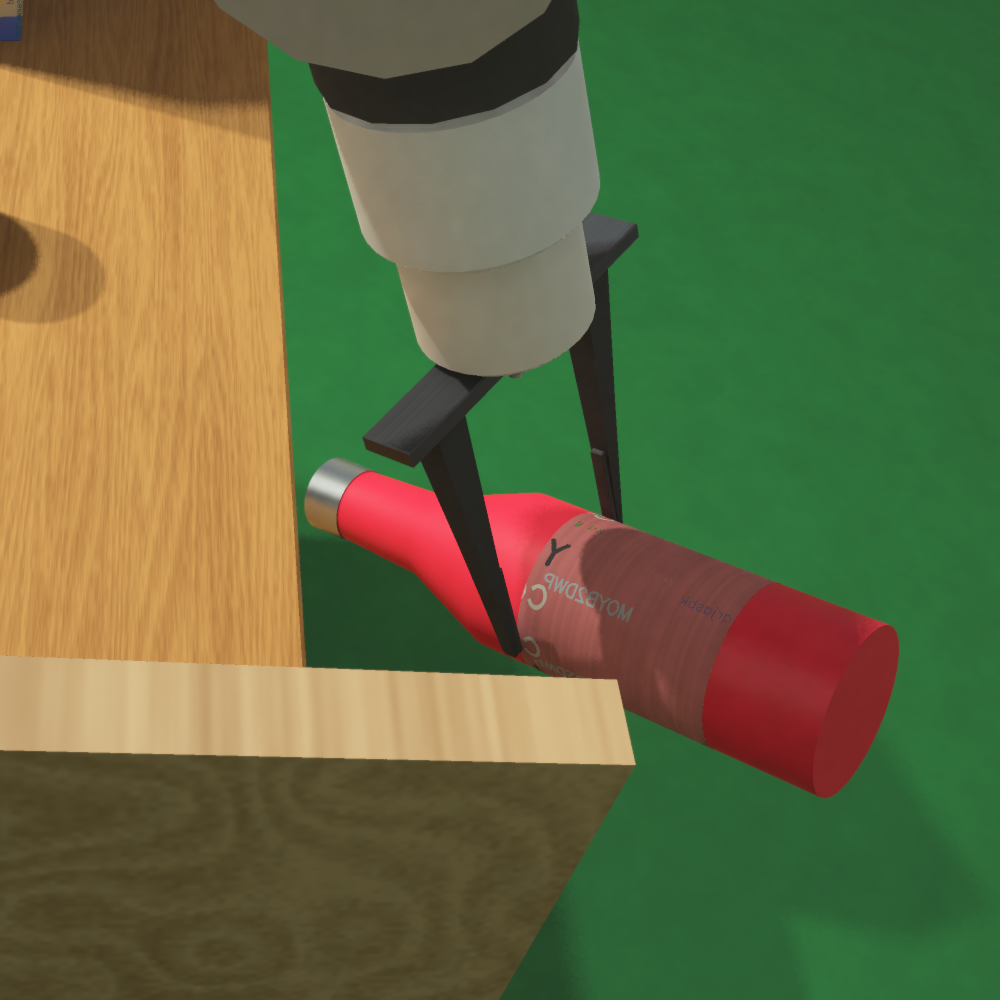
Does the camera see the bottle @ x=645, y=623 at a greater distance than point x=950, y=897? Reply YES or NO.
NO

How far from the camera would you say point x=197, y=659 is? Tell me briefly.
The camera is 61.1cm from point x=197, y=659.

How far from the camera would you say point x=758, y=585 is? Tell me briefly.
Roughly 51.5cm from the viewpoint.

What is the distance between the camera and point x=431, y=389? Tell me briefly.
The camera is 46.5cm from point x=431, y=389.

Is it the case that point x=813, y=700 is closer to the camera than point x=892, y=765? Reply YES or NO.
YES

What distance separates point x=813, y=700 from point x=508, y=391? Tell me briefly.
approx 126.5cm

